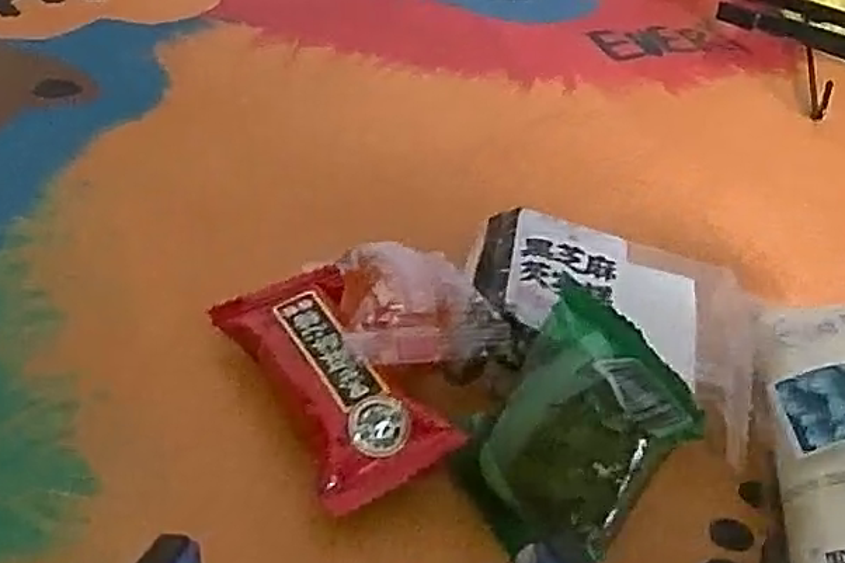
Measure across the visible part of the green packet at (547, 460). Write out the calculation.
True size ≈ 5.5 cm
Edge pixels: (493, 528), (645, 339)
Size in the image = √((645 − 493)² + (528 − 339)²) = 243 px
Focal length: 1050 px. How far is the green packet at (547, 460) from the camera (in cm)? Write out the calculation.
Distance from the camera = focal length × true size / size in the image = 1050 × 5.5 / 243 = 23.8 cm
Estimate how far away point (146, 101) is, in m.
0.36
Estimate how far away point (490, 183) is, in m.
0.35
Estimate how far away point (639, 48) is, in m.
0.45
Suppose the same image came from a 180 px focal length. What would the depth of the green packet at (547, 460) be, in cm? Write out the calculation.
Distance from the camera = focal length × true size / size in the image = 180 × 5.5 / 243 = 4.1 cm
